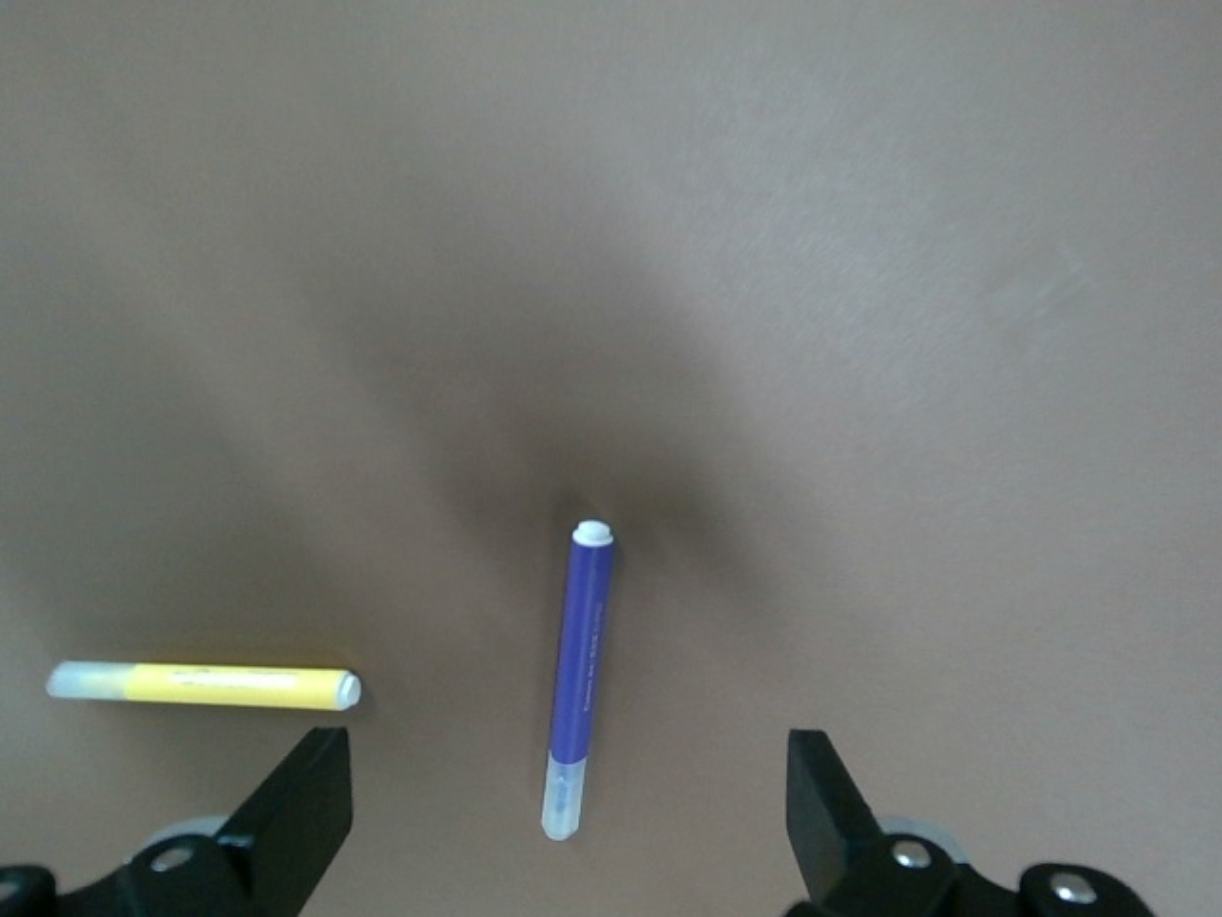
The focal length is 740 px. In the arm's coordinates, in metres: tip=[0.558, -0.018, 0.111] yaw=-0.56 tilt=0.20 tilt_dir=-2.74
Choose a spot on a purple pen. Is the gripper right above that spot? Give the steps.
Purple pen: pixel (592, 549)
Going straight down, the gripper lands at: (625, 553)
Error right in the picture ≈ -0.012 m
Error up in the picture ≈ 0.004 m
Picture right, in the arm's axes = (cos(yaw), sin(yaw)) = (cos(-0.56), sin(-0.56)) = (0.847, -0.531)
Picture up, in the arm's axes = (-sin(yaw), cos(yaw)) = (0.531, 0.847)
Move = error right * picture right + error up * picture up = -0.012 * (0.847, -0.531) + 0.004 * (0.531, 0.847) = (-0.008, 0.010) m
Goal = tip + move = (0.558, -0.018) + (-0.008, 0.010) = (0.550, -0.008) m
Length of the move = sqrt((-0.008)^2 + 0.010^2) = 0.013 m
Lined up (within 0.02 m)? 0.013 < 0.02, so yes
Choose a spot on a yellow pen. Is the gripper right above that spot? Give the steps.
Yellow pen: pixel (163, 682)
Going straight down, the gripper lands at: (625, 553)
Error right in the picture ≈ -0.194 m
Error up in the picture ≈ -0.058 m
Picture right, in the arm's axes = (cos(yaw), sin(yaw)) = (cos(-0.56), sin(-0.56)) = (0.847, -0.531)
Picture up, in the arm's axes = (-sin(yaw), cos(yaw)) = (0.531, 0.847)
Move = error right * picture right + error up * picture up = -0.194 * (0.847, -0.531) + (-0.058) * (0.531, 0.847) = (-0.195, 0.054) m
Goal = tip + move = (0.558, -0.018) + (-0.195, 0.054) = (0.363, 0.036) m
Length of the move = sqrt((-0.195)^2 + 0.054^2) = 0.202 m
Lined up (within 0.02 m)? 0.202 >= 0.02, so no
